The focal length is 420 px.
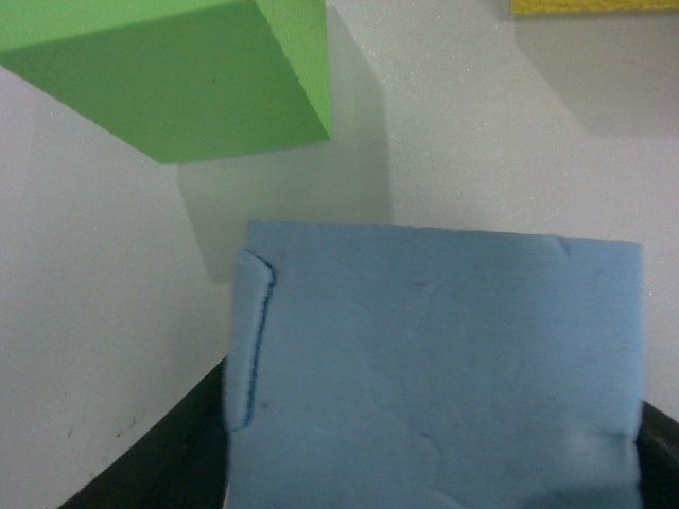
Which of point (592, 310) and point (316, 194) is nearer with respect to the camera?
point (592, 310)

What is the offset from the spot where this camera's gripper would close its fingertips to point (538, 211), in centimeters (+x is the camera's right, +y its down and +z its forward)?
(5.6, -3.8, 3.5)

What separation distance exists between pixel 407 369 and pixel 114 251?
140mm

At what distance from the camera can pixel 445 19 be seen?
15.2cm

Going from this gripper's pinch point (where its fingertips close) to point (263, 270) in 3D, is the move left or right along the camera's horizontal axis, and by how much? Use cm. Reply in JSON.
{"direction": "left", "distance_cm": 2.1}

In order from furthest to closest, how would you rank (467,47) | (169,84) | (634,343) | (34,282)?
(34,282), (467,47), (169,84), (634,343)

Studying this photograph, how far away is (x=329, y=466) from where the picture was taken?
0.219ft

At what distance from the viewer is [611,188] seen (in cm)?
13.2

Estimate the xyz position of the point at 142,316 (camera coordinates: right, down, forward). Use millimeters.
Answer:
(-74, 21, 158)

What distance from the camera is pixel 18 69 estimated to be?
0.097 metres

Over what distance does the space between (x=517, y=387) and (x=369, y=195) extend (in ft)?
0.309

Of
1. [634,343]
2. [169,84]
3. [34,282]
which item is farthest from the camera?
[34,282]

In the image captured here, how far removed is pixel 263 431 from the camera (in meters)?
0.070

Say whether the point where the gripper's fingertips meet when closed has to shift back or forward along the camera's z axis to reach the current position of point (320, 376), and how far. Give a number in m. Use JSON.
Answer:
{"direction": "back", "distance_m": 0.031}

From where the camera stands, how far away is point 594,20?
0.461 feet

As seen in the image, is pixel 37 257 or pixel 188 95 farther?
pixel 37 257

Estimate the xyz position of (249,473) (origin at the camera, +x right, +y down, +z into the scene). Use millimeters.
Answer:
(-15, 35, 69)

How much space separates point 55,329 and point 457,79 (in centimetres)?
17.9

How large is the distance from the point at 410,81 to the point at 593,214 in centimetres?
7.6

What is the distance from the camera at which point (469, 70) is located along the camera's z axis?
0.147 metres

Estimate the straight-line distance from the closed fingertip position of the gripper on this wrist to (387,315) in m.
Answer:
0.034

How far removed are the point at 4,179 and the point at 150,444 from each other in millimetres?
173

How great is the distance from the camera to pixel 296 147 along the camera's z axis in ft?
0.511

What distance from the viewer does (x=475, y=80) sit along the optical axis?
5.75 inches

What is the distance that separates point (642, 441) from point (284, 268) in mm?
66

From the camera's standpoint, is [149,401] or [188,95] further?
[149,401]

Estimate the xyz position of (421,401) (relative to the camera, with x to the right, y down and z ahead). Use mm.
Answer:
(13, 22, 66)
